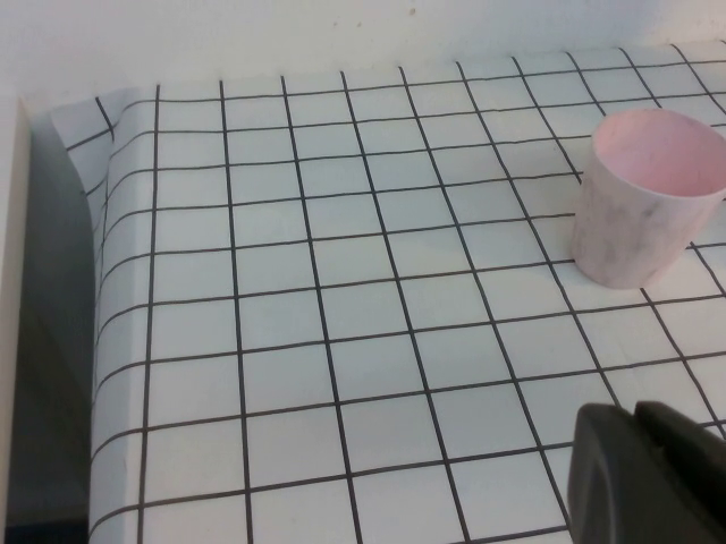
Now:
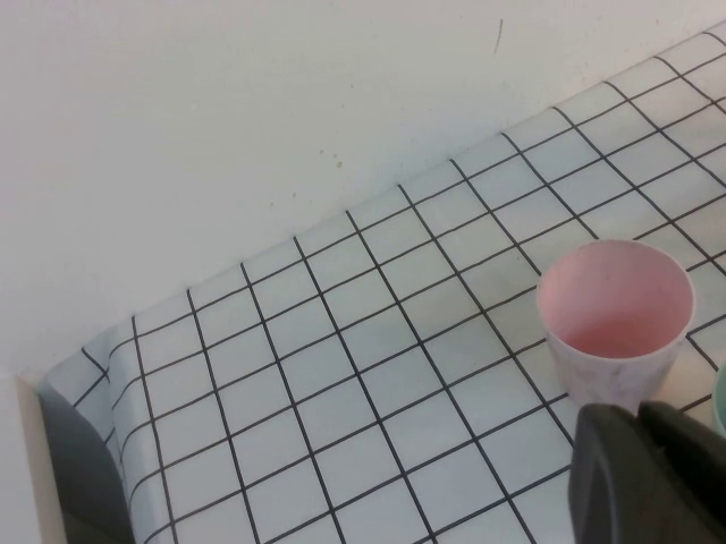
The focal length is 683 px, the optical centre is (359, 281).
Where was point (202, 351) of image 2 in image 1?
[222, 132]
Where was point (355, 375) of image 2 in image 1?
[371, 193]
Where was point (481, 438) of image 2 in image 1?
[480, 271]
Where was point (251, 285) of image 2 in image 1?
[286, 95]
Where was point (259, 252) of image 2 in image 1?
[302, 72]
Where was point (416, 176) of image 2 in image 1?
[475, 59]
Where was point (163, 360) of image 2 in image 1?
[180, 127]
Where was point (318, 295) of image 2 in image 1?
[351, 122]
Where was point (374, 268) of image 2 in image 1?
[413, 117]
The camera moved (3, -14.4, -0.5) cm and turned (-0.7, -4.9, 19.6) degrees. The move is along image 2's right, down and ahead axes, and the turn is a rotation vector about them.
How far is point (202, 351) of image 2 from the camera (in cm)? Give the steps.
In image 1: (222, 132)
Lens distortion: small
With the camera's turn undone = (222, 132) rotated by (0.7, 4.9, -19.6) degrees = (238, 170)
Disparity in y = 170 - 351 = -181 px
Pixels from centre = 170 - 281 = -111 px
Depth = (focal length * move down - pixels from centre * move ahead) / disparity = (683 * (-14.4) - (-111) * (-0.5)) / (-181) = (-9835.2 - 55.5) / (-181) = -9890.7 / (-181) = 54.6 cm
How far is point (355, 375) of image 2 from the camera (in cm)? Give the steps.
In image 1: (371, 193)
Lens distortion: small
With the camera's turn undone = (371, 193) rotated by (0.7, 4.9, -19.6) degrees = (397, 176)
Disparity in y = 176 - 375 = -199 px
Pixels from centre = 176 - 281 = -105 px
Depth = (focal length * move down - pixels from centre * move ahead) / disparity = (683 * (-14.4) - (-105) * (-0.5)) / (-199) = (-9835.2 - 52.5) / (-199) = -9887.7 / (-199) = 49.7 cm
